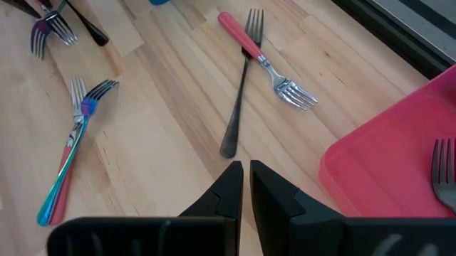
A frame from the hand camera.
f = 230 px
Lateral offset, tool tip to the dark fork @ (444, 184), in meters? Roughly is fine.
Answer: Just about 0.21 m to the right.
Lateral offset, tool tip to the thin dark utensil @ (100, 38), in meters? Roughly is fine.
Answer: Just about 0.21 m to the left.
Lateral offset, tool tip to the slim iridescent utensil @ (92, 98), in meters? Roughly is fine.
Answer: Just about 0.19 m to the left.
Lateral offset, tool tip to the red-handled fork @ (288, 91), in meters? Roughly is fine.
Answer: Just about 0.07 m to the right.
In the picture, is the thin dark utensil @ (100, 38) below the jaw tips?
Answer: No.
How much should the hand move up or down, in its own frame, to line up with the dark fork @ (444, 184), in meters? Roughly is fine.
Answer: You'd move 0.08 m down.
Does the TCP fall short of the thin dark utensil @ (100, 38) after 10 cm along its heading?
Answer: yes
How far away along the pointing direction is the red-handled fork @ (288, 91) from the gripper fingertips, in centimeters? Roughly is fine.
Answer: 19 cm.
